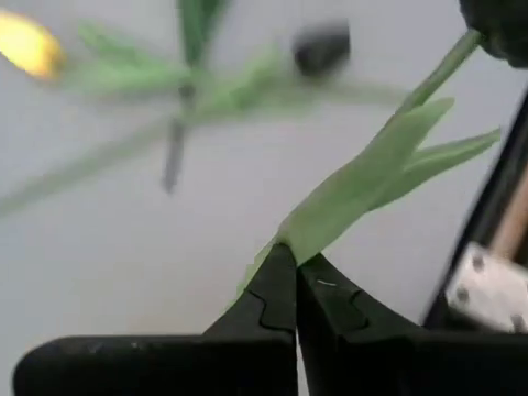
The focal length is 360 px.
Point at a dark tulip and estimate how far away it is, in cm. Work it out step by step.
Position in the image: (321, 47)
Opposite edges: (293, 55), (350, 47)
Size in the image = √((350 - 293)² + (55 - 47)²) = 58 px
True size ≈ 4.7 cm
Depth = focal length · true size / size in the image = 360 · 4.7 / 58 = 29.2 cm
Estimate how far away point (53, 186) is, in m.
0.29
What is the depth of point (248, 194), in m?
0.30
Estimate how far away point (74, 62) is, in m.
0.29
